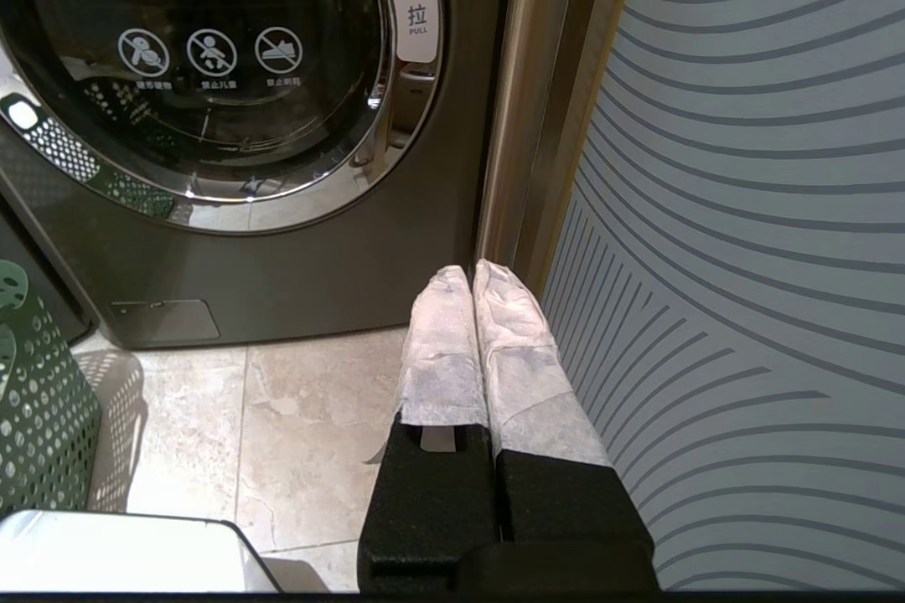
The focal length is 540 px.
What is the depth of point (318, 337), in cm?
105.8
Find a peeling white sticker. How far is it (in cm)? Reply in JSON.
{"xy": [414, 32], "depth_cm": 63.0}
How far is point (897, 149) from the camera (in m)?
0.147
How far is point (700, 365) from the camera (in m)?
0.254
